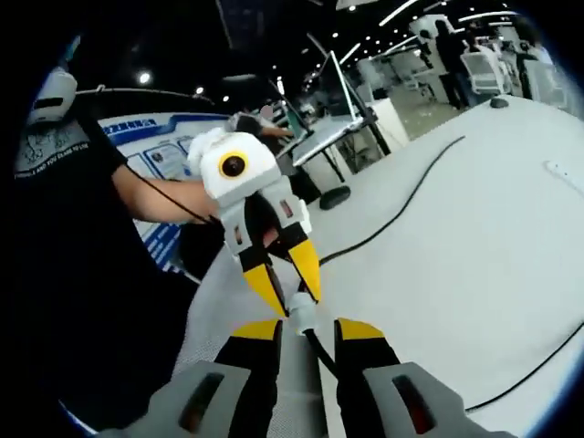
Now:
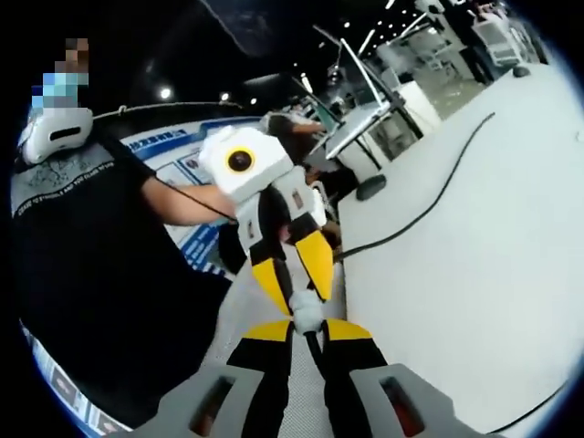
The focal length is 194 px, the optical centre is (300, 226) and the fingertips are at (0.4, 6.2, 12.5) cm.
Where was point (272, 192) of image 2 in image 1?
[258, 200]
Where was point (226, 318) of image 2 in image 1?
[196, 320]
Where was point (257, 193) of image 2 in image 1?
[243, 199]
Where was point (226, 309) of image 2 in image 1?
[196, 310]
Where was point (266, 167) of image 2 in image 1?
[257, 174]
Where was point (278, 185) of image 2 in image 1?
[265, 193]
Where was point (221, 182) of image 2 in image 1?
[210, 185]
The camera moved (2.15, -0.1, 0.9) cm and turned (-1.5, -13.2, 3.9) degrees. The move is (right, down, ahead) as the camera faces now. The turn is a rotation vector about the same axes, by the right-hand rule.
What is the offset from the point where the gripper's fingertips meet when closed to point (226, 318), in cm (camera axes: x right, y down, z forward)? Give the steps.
Same point in image 1: (196, 320)
Lens distortion: too large to triangulate
Depth by eye ≈ 25.3 cm
Right of the camera ≈ -11.1 cm
Down from the camera ≈ 13.9 cm
From the fingertips = (right, down, depth) - fingertips = (-11.1, 13.9, 25.3) - (0.4, 6.2, 12.5) = (-11.5, 7.7, 12.8) cm
Between the fingers? no
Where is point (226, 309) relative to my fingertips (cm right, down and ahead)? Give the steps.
Same point in image 1: (196, 310)
Lens distortion: too large to triangulate
Depth by eye ≈ 26.3 cm
Right of the camera ≈ -11.3 cm
Down from the camera ≈ 12.8 cm
From the fingertips = (right, down, depth) - fingertips = (-11.3, 12.8, 26.3) - (0.4, 6.2, 12.5) = (-11.7, 6.6, 13.8) cm
Between the fingers? no
